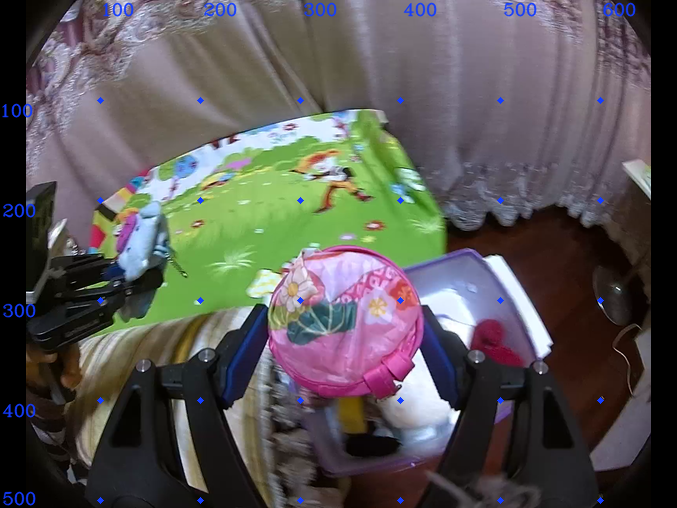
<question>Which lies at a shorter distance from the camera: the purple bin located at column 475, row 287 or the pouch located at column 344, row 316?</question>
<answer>pouch</answer>
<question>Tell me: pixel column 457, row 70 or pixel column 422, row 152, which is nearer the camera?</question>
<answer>pixel column 457, row 70</answer>
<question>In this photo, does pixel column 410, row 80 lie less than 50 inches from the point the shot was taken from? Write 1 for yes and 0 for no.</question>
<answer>1</answer>
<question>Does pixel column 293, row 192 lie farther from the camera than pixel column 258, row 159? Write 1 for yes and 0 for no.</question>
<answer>0</answer>
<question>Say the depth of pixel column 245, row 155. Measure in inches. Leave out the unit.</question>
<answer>27.0</answer>
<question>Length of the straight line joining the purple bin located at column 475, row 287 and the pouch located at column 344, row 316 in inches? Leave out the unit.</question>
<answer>13.8</answer>
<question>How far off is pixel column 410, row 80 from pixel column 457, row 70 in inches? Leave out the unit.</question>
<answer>6.3</answer>
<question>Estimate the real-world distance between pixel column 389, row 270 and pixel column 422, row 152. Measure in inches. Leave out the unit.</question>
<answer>30.7</answer>
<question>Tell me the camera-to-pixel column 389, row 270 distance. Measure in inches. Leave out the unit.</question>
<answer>4.1</answer>
